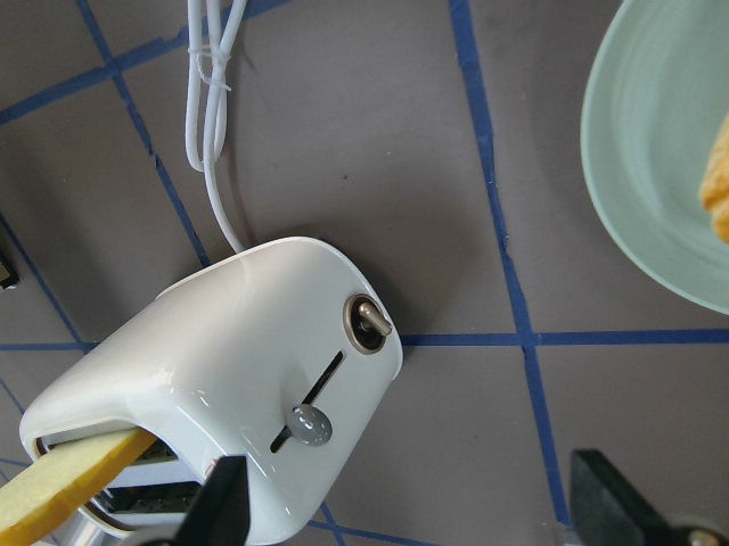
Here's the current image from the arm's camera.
> I need to know if the spot at pixel (423, 237) is closer than 620mm to the camera.
yes
> Estimate the camera's range to the spot at pixel (248, 88). I need it in mm. No need to be exact.
335mm
> dist the spot at pixel (252, 382) to the spot at pixel (489, 514), in mm? No need to be exact.
291mm
> Estimate the depth separation of the spot at pixel (489, 514) relative to the spot at pixel (9, 493). I need it in mm. No need to be exact.
174mm
> How much more distant than the spot at pixel (252, 382) is the spot at pixel (229, 130), in mm? No need to be exact.
86mm
> Guess how far the spot at pixel (472, 253) is from the lens. I need it in mm. No need to be exact.
333mm
> What's the 3D distance the spot at pixel (248, 88) to the spot at pixel (9, 493), in mm? No need to be exact.
270mm
> How far is the spot at pixel (472, 253) located from the spot at pixel (423, 237), in mm? No need to be exact.
33mm
